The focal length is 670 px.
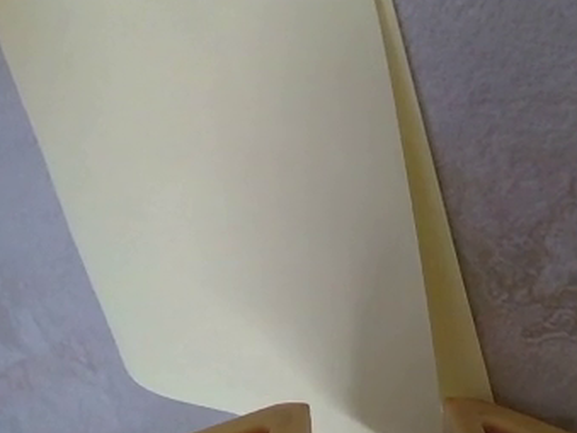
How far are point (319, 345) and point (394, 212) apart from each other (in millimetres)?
34

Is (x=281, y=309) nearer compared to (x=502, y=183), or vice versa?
(x=502, y=183)

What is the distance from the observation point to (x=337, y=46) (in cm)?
8.2

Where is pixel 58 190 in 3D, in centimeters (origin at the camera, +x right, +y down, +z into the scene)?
(-5.1, -0.6, 15.7)

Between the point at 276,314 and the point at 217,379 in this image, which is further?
the point at 217,379

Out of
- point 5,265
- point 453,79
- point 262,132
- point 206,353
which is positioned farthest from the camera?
point 5,265

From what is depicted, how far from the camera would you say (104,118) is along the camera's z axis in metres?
0.129

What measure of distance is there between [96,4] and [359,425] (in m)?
0.083

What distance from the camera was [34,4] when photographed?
0.129 metres

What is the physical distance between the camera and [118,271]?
6.05 inches

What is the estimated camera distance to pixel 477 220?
0.078 metres

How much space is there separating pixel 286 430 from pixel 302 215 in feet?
0.104

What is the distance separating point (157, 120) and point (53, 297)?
9.2 centimetres

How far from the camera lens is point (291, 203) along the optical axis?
10.1 centimetres

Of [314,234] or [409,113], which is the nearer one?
[409,113]

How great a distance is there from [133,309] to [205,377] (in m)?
0.024

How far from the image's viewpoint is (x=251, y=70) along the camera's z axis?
0.312 feet

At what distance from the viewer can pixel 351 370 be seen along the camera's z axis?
0.109 meters

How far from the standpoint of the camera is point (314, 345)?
11.3 centimetres

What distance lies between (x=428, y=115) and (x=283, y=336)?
0.182 feet

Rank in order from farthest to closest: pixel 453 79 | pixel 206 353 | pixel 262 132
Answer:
pixel 206 353
pixel 262 132
pixel 453 79

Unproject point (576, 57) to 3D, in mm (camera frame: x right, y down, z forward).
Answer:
(28, -15, 61)

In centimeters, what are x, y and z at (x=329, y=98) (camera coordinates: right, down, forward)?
(0.5, -1.5, 8.7)
